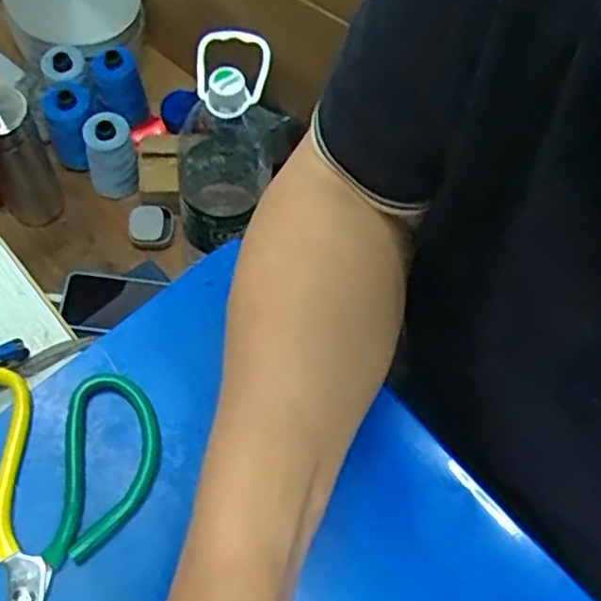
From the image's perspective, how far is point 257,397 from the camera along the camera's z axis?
0.296 metres

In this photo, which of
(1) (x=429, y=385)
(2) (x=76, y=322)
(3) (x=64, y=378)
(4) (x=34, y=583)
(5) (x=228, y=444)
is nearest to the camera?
(5) (x=228, y=444)

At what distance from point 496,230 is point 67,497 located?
0.257 metres

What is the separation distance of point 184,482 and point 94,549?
0.193 feet

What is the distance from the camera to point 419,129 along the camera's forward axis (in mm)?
320

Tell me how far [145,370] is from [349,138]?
17.5 centimetres

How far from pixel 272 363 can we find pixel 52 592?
0.561 ft

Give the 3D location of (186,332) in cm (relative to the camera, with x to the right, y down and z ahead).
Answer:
(-7.0, 2.0, 41.2)

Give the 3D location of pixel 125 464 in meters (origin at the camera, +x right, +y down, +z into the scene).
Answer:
(-0.097, 0.091, 0.369)

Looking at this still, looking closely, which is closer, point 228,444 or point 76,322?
point 228,444

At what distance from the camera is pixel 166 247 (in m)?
0.903

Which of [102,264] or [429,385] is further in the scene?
[102,264]

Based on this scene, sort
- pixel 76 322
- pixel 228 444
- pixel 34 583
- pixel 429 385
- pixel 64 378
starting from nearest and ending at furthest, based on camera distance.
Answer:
pixel 228 444, pixel 34 583, pixel 64 378, pixel 429 385, pixel 76 322

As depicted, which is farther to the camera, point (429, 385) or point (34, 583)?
point (429, 385)

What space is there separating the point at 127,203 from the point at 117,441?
0.591 meters

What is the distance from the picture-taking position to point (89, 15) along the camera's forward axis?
0.993 meters

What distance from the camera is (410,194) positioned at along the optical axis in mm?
342

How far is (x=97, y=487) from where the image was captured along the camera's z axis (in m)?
0.362

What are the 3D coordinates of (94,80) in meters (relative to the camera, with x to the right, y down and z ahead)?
(-0.274, -0.292, 0.891)

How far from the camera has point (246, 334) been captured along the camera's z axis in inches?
12.79

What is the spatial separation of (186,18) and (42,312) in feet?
2.218

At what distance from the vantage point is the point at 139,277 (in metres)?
0.886

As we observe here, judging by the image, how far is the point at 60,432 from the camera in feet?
1.214
